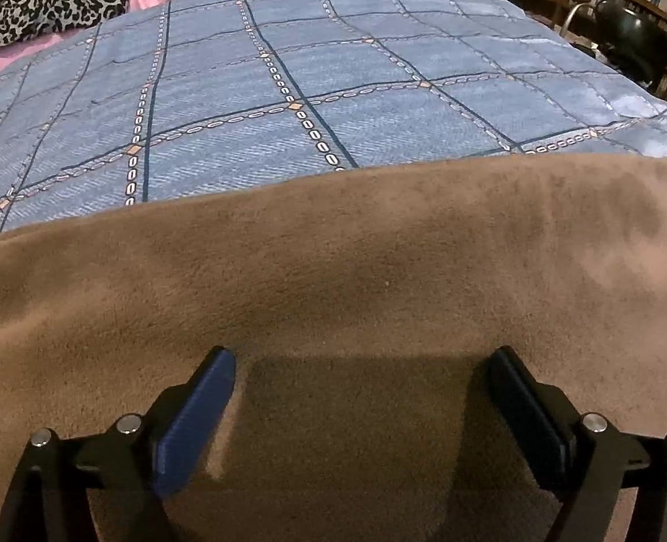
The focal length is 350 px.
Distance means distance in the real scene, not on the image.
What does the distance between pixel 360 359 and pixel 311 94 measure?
0.24 m

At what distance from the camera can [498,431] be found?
89 millimetres

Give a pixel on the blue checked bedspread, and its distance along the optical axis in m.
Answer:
(306,94), 0.267 m

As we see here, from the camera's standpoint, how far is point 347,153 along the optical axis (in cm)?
21.8

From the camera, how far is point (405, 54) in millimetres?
335

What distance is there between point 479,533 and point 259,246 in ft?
0.38

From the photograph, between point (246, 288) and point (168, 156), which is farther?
point (168, 156)

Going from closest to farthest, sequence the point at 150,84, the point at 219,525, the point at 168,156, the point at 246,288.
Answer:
1. the point at 219,525
2. the point at 246,288
3. the point at 168,156
4. the point at 150,84

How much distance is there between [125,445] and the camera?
6.1 cm

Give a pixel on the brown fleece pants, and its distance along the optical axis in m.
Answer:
(363, 271), 0.112 m

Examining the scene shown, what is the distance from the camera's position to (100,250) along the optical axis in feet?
0.40

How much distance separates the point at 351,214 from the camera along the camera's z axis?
0.396ft

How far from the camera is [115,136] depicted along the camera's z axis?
23.2 centimetres

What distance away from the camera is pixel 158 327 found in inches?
4.21

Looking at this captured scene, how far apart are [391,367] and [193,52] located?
42.4 cm

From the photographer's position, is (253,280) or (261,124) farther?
(261,124)

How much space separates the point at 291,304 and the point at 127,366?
61 millimetres

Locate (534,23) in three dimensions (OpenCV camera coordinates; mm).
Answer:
(424, -532, 520)

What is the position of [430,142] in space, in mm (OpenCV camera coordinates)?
(67, -90, 228)
